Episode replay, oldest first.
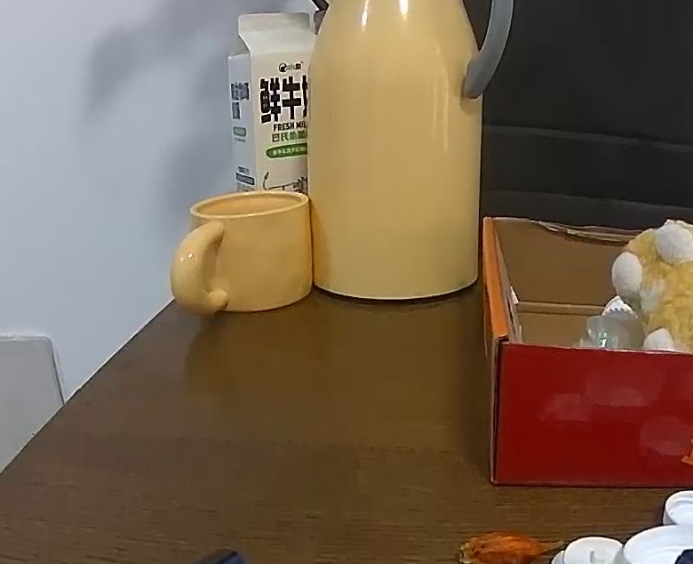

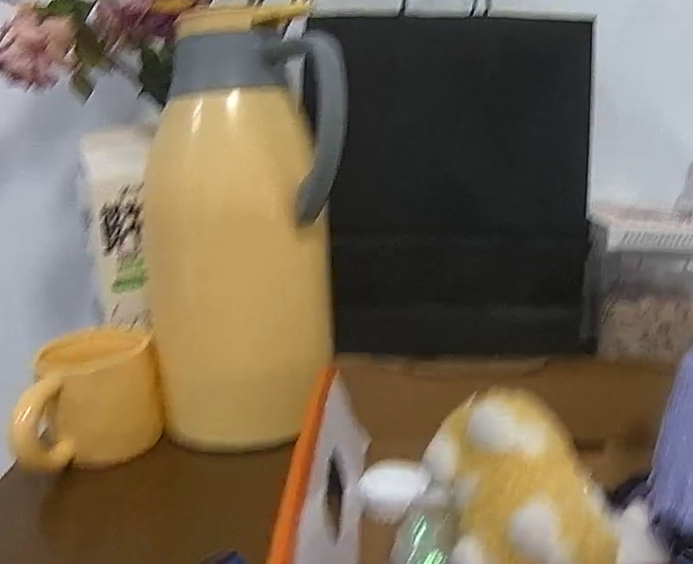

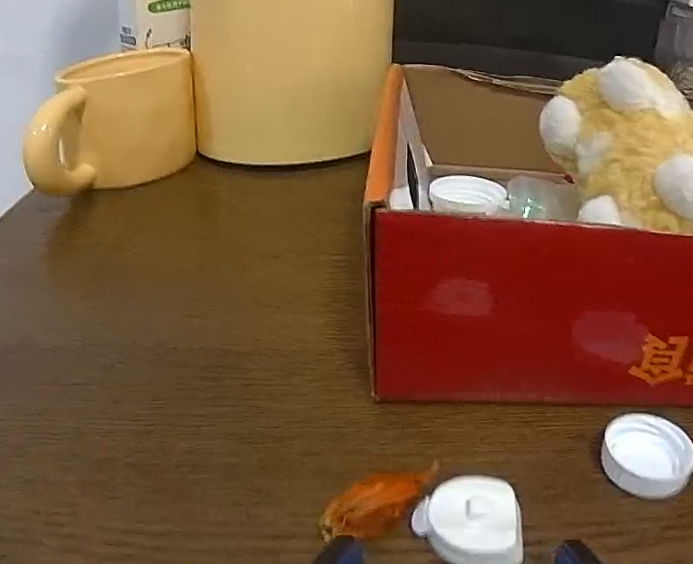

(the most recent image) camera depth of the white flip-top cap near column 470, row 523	6 inches.
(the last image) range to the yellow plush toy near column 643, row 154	8 inches.
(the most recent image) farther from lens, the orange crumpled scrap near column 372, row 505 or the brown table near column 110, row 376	The brown table.
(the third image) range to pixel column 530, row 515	7 inches.
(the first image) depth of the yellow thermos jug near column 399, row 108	19 inches.
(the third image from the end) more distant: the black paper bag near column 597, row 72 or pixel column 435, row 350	The black paper bag near column 597, row 72.
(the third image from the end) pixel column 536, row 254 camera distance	19 inches.
